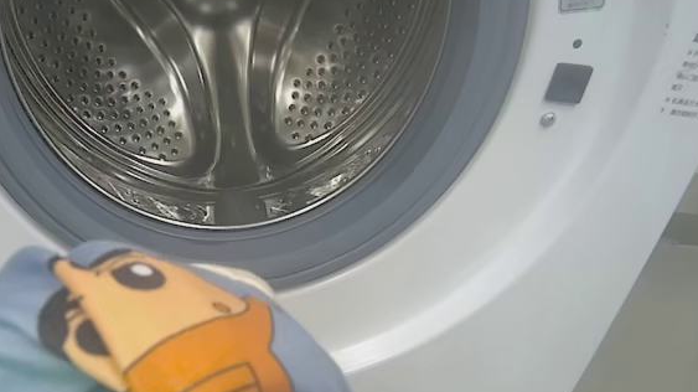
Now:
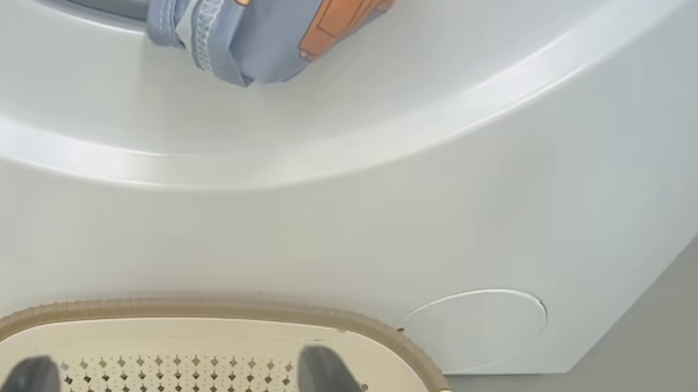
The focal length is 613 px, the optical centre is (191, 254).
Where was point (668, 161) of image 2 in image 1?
[514, 381]
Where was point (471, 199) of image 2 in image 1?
out of view
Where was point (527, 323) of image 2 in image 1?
out of view
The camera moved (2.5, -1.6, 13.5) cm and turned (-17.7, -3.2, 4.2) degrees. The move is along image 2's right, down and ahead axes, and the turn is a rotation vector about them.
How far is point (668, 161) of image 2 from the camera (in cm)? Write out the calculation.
Match in image 1: (514, 381)
Lens distortion: too large to triangulate
Depth by eye ≈ 28.9 cm
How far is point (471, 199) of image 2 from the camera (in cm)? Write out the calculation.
Match in image 1: out of view, so can't triangulate
Depth by eye ≈ 30.8 cm
